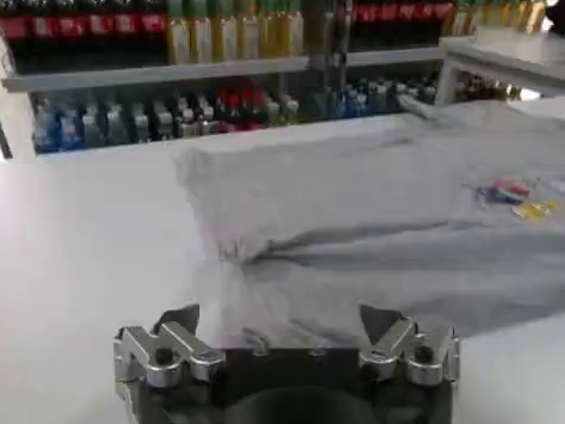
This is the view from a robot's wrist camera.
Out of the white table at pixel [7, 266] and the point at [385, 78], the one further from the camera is the point at [385, 78].
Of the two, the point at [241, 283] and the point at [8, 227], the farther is the point at [8, 227].
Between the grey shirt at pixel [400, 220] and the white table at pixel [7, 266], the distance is three hundred twenty-seven millimetres.
